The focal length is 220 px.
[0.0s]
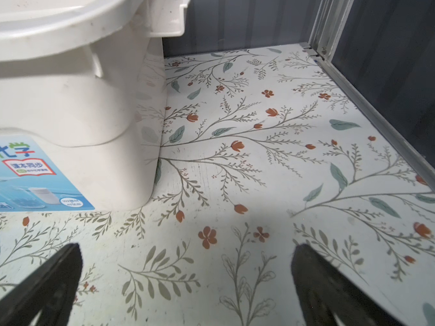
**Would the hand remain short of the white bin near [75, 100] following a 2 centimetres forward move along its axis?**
yep

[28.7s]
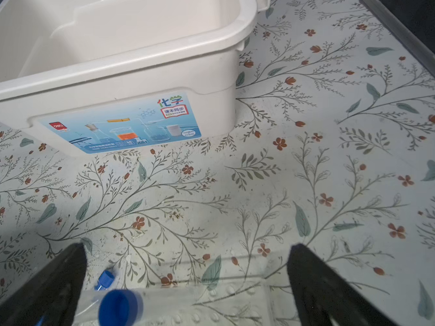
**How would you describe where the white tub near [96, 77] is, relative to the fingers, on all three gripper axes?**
left by 7.3 centimetres; up by 4.4 centimetres; forward by 12.1 centimetres

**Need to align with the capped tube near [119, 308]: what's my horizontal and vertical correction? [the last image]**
left by 2.9 centimetres; down by 2.2 centimetres

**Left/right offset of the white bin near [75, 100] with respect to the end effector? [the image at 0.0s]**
left by 5.3 centimetres

